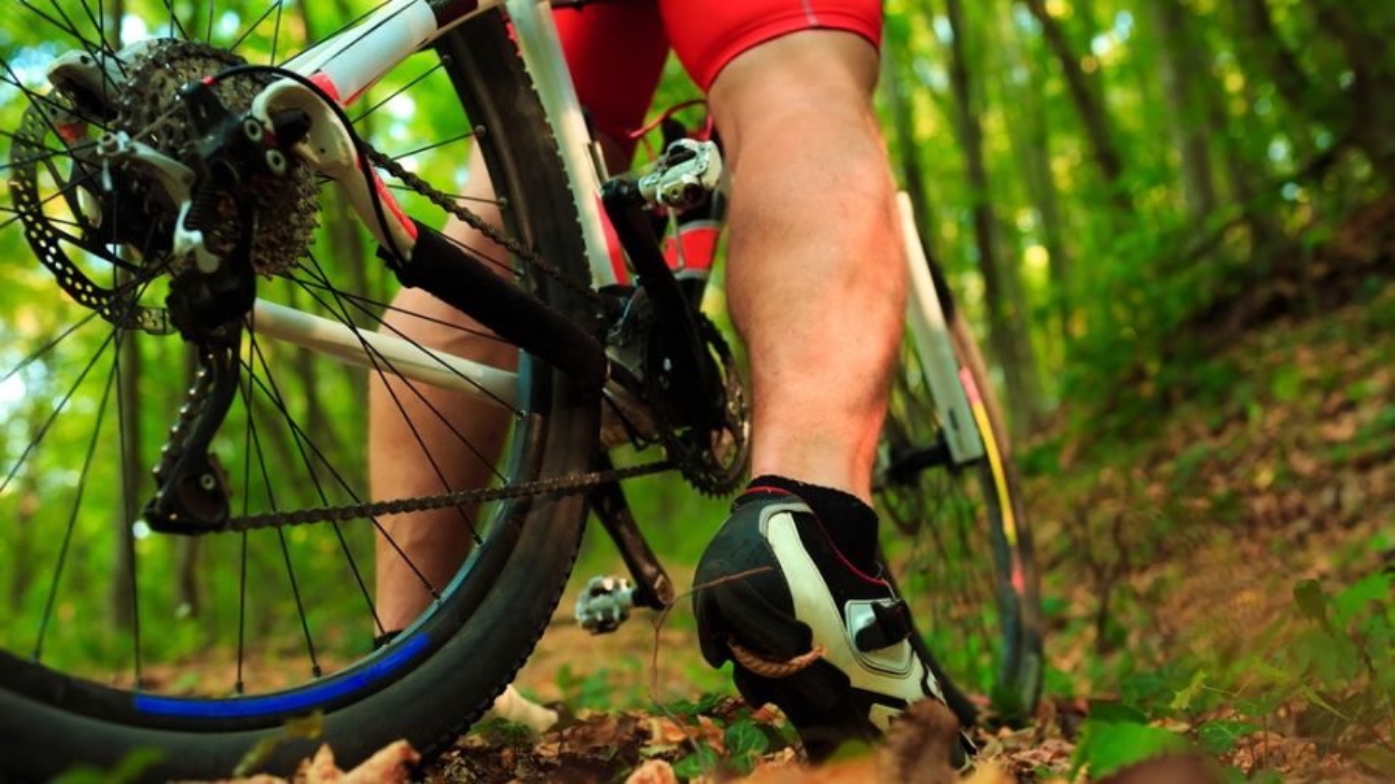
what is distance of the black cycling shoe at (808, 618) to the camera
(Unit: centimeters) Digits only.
106.3
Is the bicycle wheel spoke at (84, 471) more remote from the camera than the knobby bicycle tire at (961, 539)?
no
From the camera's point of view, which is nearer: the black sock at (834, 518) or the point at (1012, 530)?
black sock at (834, 518)
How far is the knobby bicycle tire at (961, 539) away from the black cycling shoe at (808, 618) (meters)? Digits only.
0.819
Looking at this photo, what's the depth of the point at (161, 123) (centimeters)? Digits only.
98.8
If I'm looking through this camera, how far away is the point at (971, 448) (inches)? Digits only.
68.3
